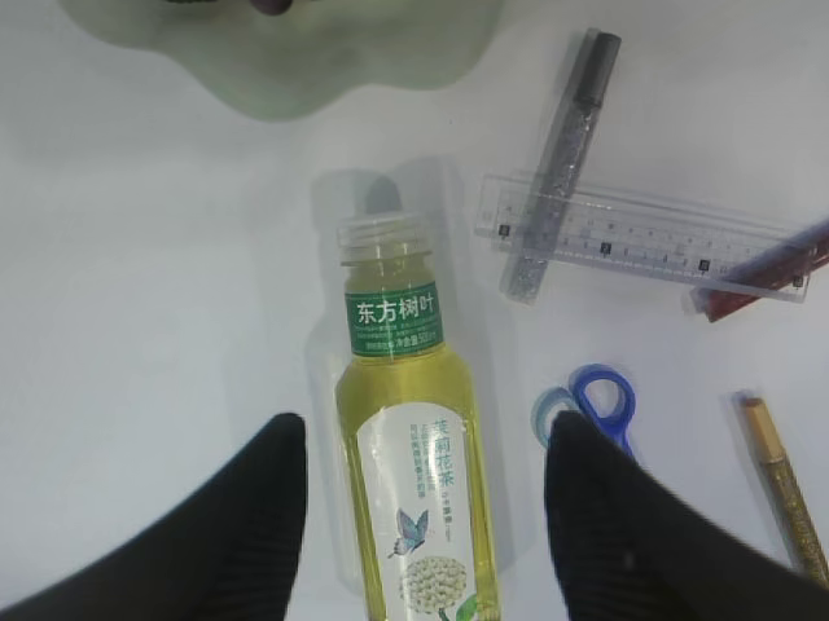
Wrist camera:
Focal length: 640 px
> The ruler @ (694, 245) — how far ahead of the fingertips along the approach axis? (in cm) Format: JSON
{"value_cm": 20.7}
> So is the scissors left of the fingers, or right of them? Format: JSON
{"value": "right"}
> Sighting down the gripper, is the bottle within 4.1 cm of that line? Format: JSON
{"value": false}
